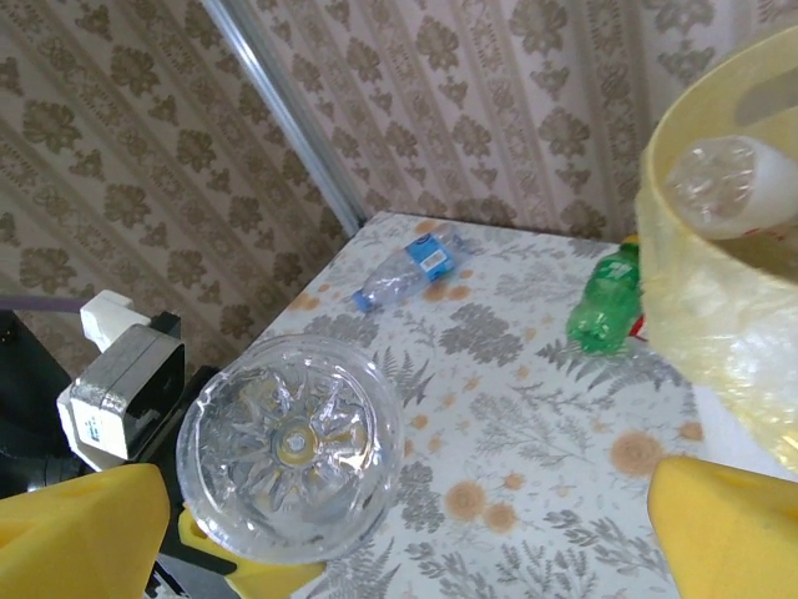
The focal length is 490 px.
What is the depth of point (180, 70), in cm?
75.0
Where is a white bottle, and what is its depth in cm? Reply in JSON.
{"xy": [732, 186], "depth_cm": 25.5}
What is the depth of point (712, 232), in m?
0.27
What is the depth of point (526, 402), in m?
0.55
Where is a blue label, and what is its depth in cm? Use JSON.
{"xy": [428, 252], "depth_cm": 73.8}
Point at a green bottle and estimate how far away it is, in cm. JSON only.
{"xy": [602, 318], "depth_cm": 51.9}
